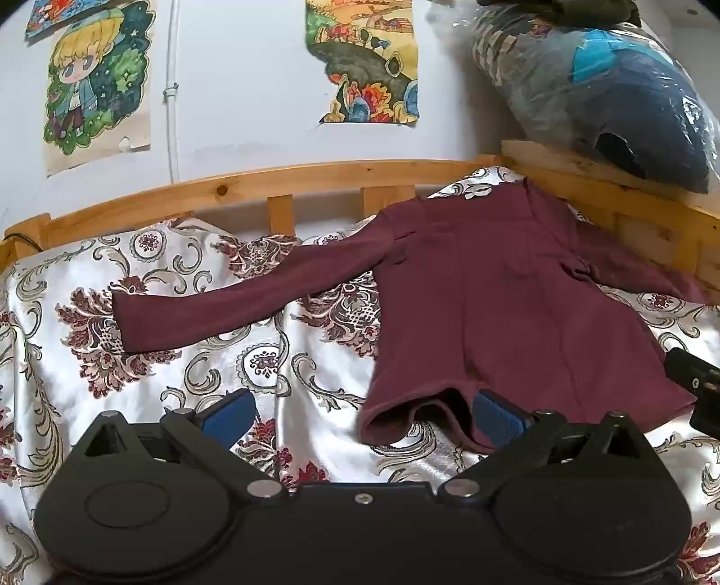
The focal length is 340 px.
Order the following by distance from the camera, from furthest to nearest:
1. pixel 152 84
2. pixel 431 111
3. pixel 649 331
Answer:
pixel 431 111
pixel 152 84
pixel 649 331

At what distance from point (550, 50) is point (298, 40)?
19.70 inches

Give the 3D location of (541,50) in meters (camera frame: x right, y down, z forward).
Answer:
(0.340, -0.499, 0.430)

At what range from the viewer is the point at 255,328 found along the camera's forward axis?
41.4 cm

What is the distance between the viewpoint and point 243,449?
25.9 centimetres

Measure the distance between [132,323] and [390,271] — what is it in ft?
1.169

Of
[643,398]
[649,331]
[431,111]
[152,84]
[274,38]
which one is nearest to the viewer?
[643,398]

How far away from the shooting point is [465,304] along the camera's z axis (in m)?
0.436

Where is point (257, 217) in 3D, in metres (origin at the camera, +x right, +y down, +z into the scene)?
(-0.203, -0.176, 0.601)

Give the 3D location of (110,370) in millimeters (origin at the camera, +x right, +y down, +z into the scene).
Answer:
(-279, 66, 289)

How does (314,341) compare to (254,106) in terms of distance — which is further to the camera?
(254,106)

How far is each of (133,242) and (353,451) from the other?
0.452 meters

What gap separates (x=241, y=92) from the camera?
20.89 inches

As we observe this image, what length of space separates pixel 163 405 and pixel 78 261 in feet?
0.878

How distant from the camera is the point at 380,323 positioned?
1.370 ft

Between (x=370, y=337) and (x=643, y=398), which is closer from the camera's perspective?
(x=643, y=398)

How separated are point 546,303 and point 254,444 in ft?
1.293

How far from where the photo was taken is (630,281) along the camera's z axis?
41.6cm

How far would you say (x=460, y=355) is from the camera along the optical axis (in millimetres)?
362

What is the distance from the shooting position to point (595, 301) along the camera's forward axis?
38.8 centimetres

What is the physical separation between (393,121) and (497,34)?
12.76 inches

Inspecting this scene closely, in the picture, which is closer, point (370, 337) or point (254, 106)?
point (370, 337)

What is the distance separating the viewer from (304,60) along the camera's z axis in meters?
0.544
